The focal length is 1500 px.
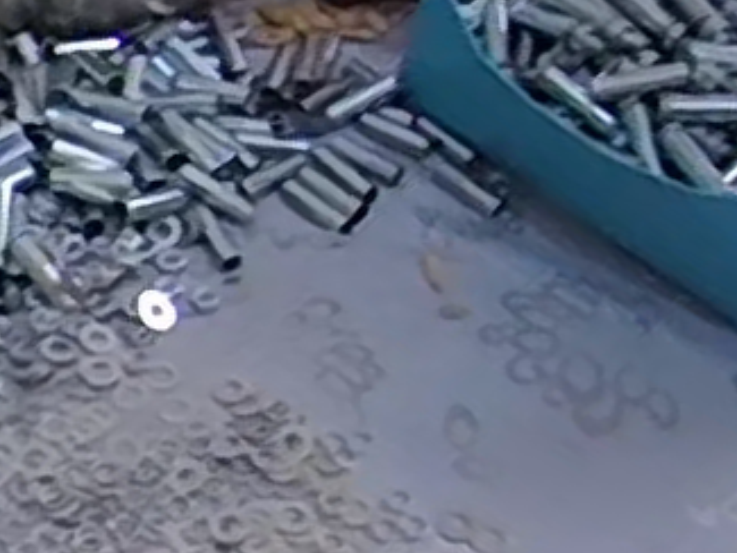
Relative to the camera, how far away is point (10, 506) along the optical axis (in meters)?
0.58

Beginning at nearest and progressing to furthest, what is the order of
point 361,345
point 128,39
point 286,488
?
point 286,488 → point 361,345 → point 128,39

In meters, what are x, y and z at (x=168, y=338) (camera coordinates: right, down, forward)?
(-0.088, 0.027, 0.654)

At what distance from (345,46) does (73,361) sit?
265 millimetres

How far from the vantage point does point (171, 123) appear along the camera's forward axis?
28.43 inches

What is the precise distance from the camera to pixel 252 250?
695mm

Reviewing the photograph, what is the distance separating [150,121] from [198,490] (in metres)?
0.21

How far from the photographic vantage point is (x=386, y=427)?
2.070 feet

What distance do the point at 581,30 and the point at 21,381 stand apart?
0.30 m

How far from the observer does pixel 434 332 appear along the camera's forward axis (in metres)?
0.67

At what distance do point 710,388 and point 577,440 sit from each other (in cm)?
6.8

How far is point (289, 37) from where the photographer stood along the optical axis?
2.661 ft

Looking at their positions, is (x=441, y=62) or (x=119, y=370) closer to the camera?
(x=119, y=370)

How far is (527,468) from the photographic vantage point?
0.62 meters

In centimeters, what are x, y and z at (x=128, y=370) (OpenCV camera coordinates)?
(-10.4, 4.1, 63.8)

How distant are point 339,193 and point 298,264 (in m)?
0.05

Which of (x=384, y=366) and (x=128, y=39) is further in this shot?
(x=128, y=39)

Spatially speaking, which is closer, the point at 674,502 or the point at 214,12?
the point at 674,502

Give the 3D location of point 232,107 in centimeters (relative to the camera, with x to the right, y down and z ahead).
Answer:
(-6.9, -8.5, 75.2)

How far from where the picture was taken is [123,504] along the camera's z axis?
58.5 cm

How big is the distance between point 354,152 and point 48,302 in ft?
0.59

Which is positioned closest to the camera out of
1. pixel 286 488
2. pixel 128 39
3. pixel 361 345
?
pixel 286 488

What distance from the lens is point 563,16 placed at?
0.69 metres
